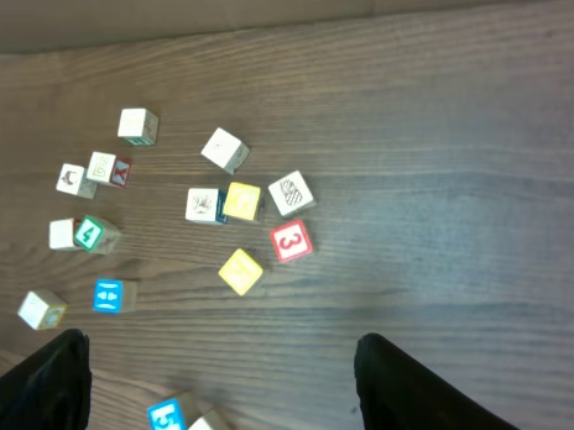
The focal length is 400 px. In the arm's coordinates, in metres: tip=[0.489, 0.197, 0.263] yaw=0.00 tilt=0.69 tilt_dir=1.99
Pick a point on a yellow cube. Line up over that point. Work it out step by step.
Yellow cube: at (241, 271)
Where the gripper would land: (333, 303)
Error right in the image ~ -0.074 m
Error up in the image ~ 0.027 m
Image right, in the arm's axes = (cos(yaw), sin(yaw)) = (cos(0.00), sin(0.00)) = (1.000, 0.000)
Image up, in the arm's axes = (-sin(yaw), cos(yaw)) = (0.000, 1.000)
Move = error right * image right + error up * image up = -0.074 * (1.000, 0.000) + 0.027 * (0.000, 1.000) = (-0.074, 0.027) m
New position = tip + move = (0.489, 0.197) + (-0.074, 0.027) = (0.415, 0.224) m
Distance to move = sqrt((-0.074)**2 + 0.027**2) = 0.079 m
Lined up to begin with (within 0.02 m)? 0.079 >= 0.02, so no
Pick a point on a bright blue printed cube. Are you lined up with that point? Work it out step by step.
Bright blue printed cube: at (115, 292)
Where the gripper would land: (333, 303)
Error right in the image ~ -0.203 m
Error up in the image ~ 0.007 m
Image right, in the arm's axes = (cos(yaw), sin(yaw)) = (cos(0.00), sin(0.00)) = (1.000, 0.000)
Image up, in the arm's axes = (-sin(yaw), cos(yaw)) = (0.000, 1.000)
Move = error right * image right + error up * image up = -0.203 * (1.000, 0.000) + 0.007 * (0.000, 1.000) = (-0.203, 0.007) m
New position = tip + move = (0.489, 0.197) + (-0.203, 0.007) = (0.286, 0.204) m
Distance to move = sqrt((-0.203)**2 + 0.007**2) = 0.203 m
Lined up (within 0.02 m)? 0.203 >= 0.02, so no
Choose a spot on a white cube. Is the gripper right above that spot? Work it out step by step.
White cube: at (225, 151)
Where the gripper would land: (333, 303)
Error right in the image ~ -0.091 m
Error up in the image ~ 0.138 m
Image right, in the arm's axes = (cos(yaw), sin(yaw)) = (cos(0.00), sin(0.00)) = (1.000, 0.000)
Image up, in the arm's axes = (-sin(yaw), cos(yaw)) = (0.000, 1.000)
Move = error right * image right + error up * image up = -0.091 * (1.000, 0.000) + 0.138 * (0.000, 1.000) = (-0.091, 0.138) m
New position = tip + move = (0.489, 0.197) + (-0.091, 0.138) = (0.398, 0.335) m
Distance to move = sqrt((-0.091)**2 + 0.138**2) = 0.165 m
Lined up (within 0.02 m)? 0.165 >= 0.02, so no
